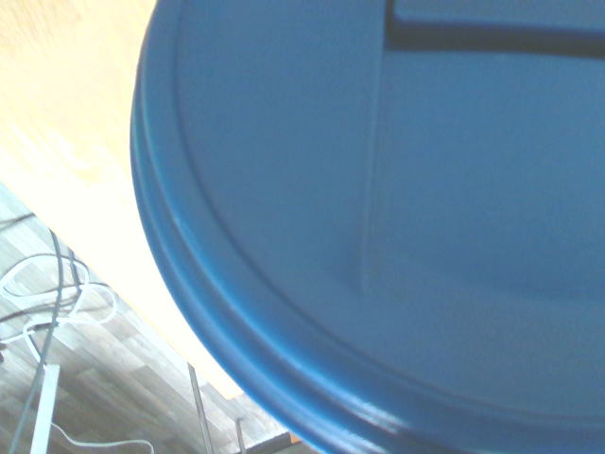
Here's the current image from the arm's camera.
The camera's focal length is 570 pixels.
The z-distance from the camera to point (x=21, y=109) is 33.3 centimetres.
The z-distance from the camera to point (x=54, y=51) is 31.5 centimetres.
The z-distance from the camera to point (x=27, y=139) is 34.6 centimetres.
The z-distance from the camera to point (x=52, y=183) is 36.7 centimetres.
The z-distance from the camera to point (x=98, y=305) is 171.5 centimetres.
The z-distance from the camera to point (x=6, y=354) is 178.1 centimetres.
